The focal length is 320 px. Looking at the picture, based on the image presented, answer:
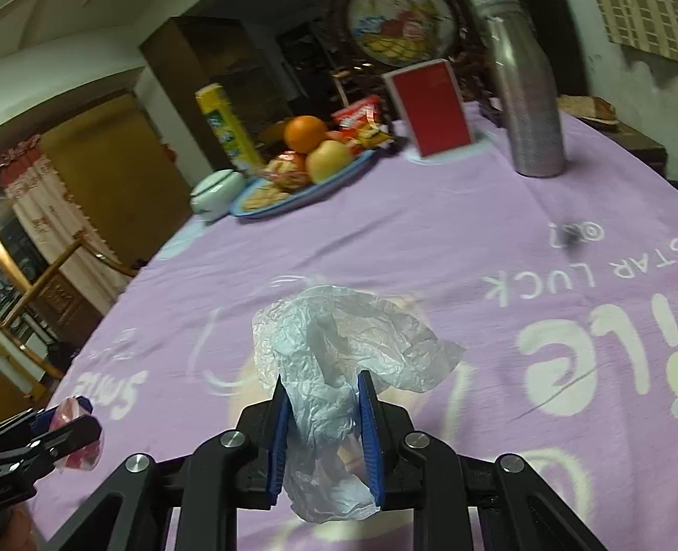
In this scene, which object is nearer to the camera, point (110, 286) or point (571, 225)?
point (571, 225)

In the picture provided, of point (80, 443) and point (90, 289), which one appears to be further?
point (90, 289)

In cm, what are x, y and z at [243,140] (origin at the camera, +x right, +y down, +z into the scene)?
(-21.7, -31.9, 66.7)

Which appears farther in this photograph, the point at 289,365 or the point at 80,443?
the point at 80,443

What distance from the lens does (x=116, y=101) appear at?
1.801m

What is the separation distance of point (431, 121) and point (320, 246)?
26.3 cm

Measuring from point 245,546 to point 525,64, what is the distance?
45.5cm

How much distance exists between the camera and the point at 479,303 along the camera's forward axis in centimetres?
20.1

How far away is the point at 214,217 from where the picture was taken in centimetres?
66.2

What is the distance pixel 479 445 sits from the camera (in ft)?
0.427

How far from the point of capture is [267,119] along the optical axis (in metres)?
2.741

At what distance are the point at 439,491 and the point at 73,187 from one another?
232.7 centimetres

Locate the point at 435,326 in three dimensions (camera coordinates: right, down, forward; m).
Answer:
(0.065, 0.033, 0.203)

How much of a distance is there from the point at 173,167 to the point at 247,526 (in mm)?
2838

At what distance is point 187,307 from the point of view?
0.390m

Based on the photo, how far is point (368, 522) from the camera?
11.9 centimetres

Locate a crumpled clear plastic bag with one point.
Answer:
(339, 342)

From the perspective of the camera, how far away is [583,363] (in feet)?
0.437
